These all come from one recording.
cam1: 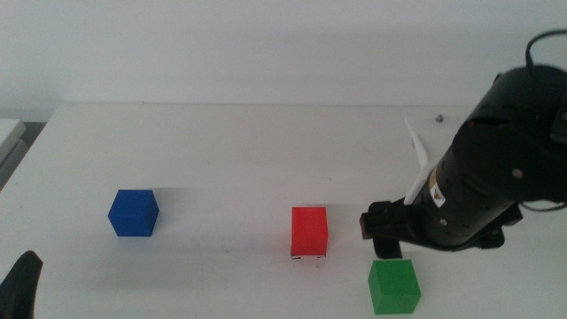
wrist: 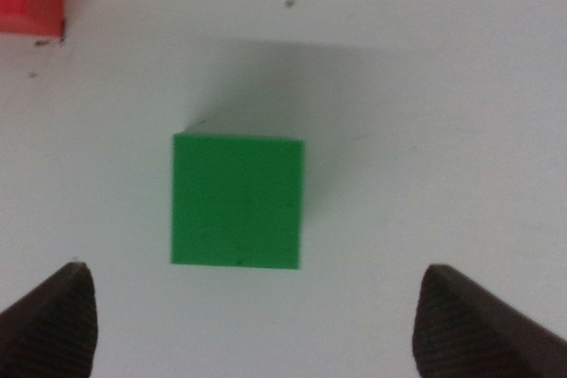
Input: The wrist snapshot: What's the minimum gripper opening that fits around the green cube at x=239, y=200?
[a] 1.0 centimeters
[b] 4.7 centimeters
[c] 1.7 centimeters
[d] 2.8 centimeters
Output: [b] 4.7 centimeters
